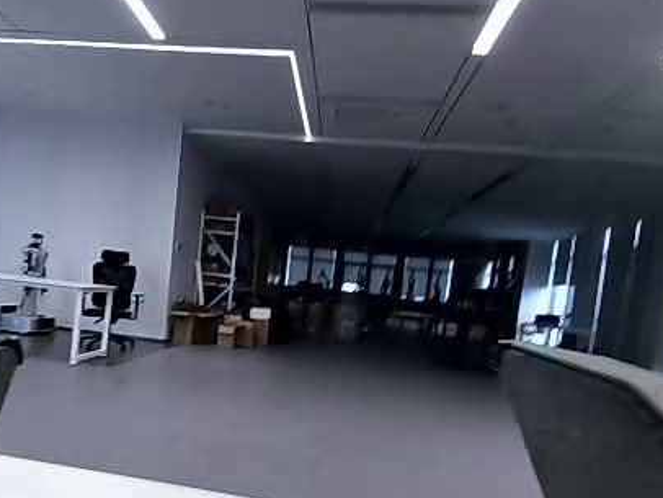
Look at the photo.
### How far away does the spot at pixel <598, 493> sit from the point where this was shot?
7.0 centimeters

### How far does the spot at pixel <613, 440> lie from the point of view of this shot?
6.8 centimeters

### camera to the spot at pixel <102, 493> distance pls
37.6 centimeters

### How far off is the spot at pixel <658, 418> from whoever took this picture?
6.2 centimeters

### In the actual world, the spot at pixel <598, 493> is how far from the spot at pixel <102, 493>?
41.9 centimeters

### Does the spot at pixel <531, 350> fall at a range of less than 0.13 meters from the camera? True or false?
true

